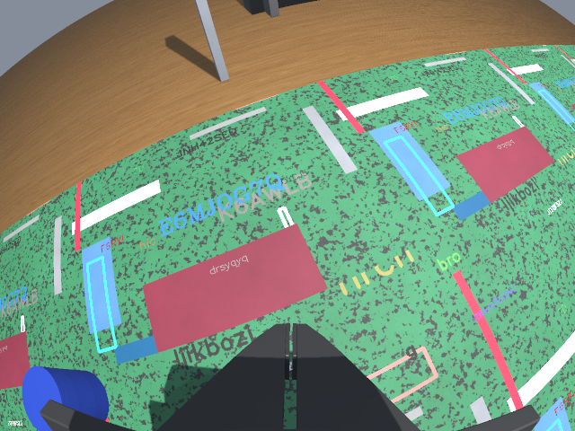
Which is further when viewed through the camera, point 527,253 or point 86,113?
point 86,113

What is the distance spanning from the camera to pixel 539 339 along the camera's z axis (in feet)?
0.390

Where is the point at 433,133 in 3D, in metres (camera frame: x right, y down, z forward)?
(0.112, -0.063, 0.197)

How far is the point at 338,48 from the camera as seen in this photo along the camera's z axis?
1.262 meters

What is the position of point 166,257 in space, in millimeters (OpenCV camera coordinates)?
(-76, 26, 170)

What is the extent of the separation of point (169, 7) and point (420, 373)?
110.48 inches

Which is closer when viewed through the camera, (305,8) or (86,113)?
(86,113)

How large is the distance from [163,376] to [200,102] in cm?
120.8

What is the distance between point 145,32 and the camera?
1.679 metres

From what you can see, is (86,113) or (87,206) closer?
(87,206)

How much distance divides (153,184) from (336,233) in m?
0.137

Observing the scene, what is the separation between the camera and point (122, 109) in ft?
4.011

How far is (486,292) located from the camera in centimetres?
13.9

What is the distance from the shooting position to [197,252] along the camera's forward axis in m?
0.170

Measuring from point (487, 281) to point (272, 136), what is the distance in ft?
0.581

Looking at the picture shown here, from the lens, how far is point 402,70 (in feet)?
0.772

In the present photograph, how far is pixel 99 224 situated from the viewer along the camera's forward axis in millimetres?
188

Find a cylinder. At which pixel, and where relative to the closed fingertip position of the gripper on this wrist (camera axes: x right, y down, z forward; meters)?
[63, 391], offset (-0.119, 0.048, -0.001)
